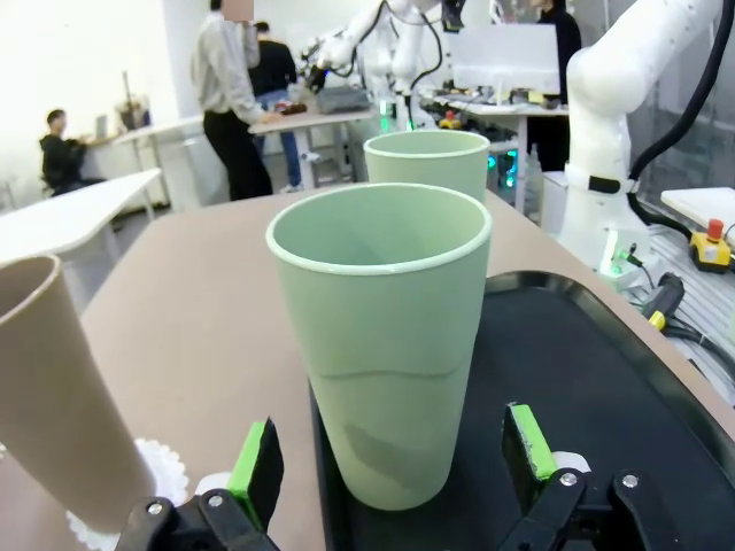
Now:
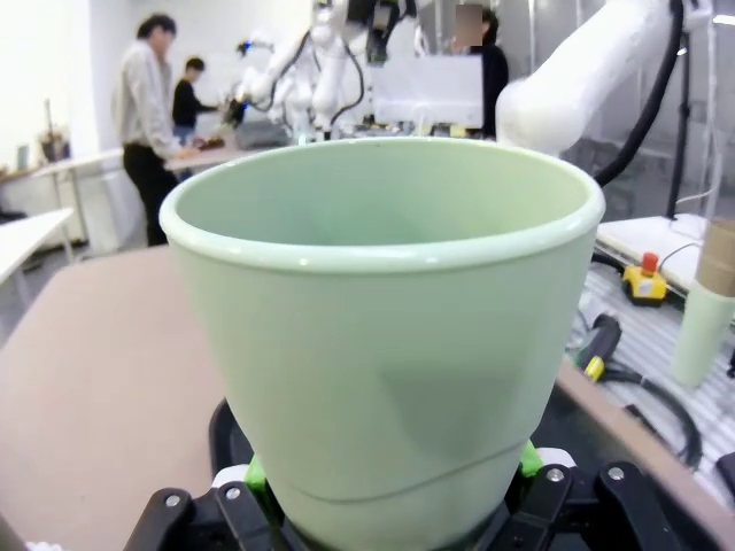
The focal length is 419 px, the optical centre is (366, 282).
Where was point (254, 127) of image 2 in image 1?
[335, 93]
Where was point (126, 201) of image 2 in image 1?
[208, 164]
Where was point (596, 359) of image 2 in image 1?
[658, 314]
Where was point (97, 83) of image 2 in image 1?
[173, 53]
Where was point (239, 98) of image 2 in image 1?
[319, 64]
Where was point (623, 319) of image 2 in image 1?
[687, 281]
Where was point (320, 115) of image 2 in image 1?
[400, 80]
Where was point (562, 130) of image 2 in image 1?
[624, 93]
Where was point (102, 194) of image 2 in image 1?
[183, 158]
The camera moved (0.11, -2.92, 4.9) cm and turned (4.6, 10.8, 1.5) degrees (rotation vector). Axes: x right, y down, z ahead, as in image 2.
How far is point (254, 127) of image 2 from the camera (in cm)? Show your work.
Same point in image 1: (335, 93)
Lens distortion: too large to triangulate
Depth by eye ≈ 192.8 cm
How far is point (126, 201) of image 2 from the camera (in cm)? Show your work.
Same point in image 1: (208, 164)
Lens distortion: too large to triangulate
Depth by eye ≈ 314.9 cm
